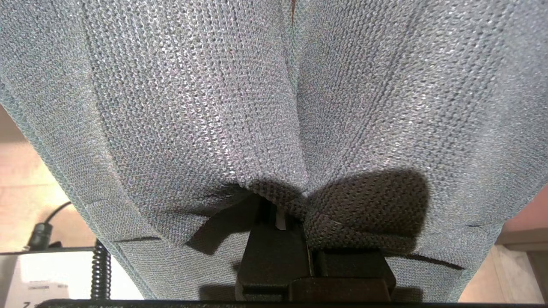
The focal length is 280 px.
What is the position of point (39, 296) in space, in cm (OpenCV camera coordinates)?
(-32.4, 19.7, 37.7)

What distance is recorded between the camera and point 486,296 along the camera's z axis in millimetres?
582

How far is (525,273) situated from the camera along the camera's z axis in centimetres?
59.1

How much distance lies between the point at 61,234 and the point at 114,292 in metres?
0.39

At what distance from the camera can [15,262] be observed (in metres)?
0.39

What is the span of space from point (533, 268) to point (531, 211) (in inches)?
6.01

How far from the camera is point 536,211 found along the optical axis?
0.53 m

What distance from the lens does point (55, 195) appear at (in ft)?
2.21

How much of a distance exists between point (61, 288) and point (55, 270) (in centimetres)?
2.8

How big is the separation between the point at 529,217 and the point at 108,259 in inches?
29.83

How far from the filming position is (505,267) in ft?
1.96

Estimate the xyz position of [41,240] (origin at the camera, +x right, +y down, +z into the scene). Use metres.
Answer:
(-0.373, 0.138, 0.437)

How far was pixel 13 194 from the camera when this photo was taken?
67.6cm

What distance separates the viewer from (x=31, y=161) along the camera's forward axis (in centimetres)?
70.4
